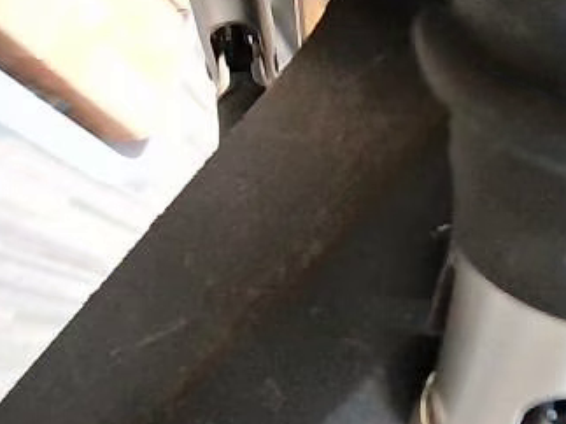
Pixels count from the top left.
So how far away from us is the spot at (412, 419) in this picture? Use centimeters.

The spot at (412, 419) sits about 9.5 centimeters away.

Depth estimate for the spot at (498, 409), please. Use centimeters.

Close to 7.8 centimeters.

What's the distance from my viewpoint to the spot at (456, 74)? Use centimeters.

Maybe 6.3 centimeters.

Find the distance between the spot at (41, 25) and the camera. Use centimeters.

I'd estimate 54.5 centimeters.

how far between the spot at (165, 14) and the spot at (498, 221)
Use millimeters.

Somewhere around 768 millimeters.

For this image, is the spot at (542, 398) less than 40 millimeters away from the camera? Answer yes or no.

No

